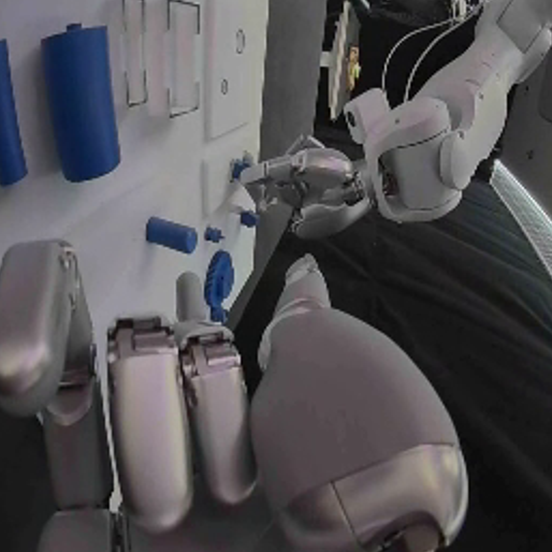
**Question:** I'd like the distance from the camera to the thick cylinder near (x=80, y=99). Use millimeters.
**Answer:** 102

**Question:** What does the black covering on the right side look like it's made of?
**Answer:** It looks like it's made of fabric, since it has soft folds and wrinkles.

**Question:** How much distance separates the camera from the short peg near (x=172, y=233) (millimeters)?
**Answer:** 189

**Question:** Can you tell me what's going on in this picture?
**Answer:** A metallic robot hand fills the foreground, while another robot arm with a similar hand reaches in from the upper right. Beside them is a white surface holding several blue pieces, including cylinders and a flat round part. Dark fabric covers the area on the right.

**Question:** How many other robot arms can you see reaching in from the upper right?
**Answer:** There is one other robot arm reaching in from the upper right.

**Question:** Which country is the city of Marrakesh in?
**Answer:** Marrakesh is in Morocco.

